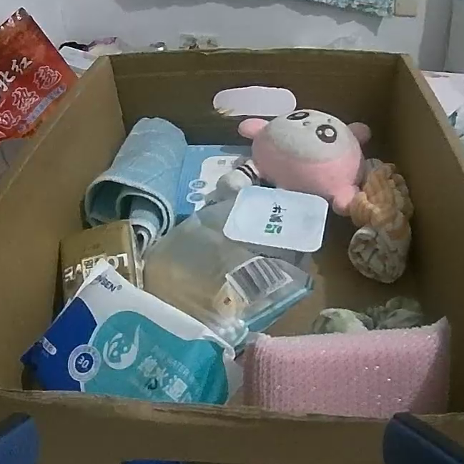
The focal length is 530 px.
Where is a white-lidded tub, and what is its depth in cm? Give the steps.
Position in the image: (276, 225)
Opposite edges: (229, 213), (324, 231)
Apparent span = sqrt((324 - 229)^2 + (231 - 213)^2) = 97 px
Real span ≈ 6.2 cm
Depth = focal length * real span / apparent span = 530 * 6.2 / 97 = 33.9 cm
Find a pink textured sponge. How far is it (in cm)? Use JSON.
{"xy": [349, 372], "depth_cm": 24.1}
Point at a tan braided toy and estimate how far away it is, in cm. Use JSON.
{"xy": [385, 229], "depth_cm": 34.8}
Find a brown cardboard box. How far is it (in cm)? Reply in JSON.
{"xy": [221, 450], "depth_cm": 20.2}
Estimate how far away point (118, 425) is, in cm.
19.8
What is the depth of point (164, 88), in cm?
47.6
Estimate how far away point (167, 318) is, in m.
0.284
